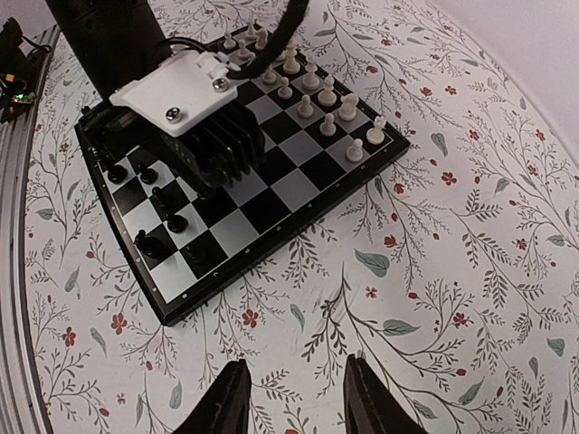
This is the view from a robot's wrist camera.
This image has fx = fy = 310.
Depth check: is the surface at 503,98 in front of the surface at 547,330 from the camera's point of view?
no
I need to know which of the surface at 556,250 and the surface at 471,111 is farther from the camera.
surface at 471,111
distance the surface at 369,232 and the floral desk seen at 470,271
(in inches)
4.2
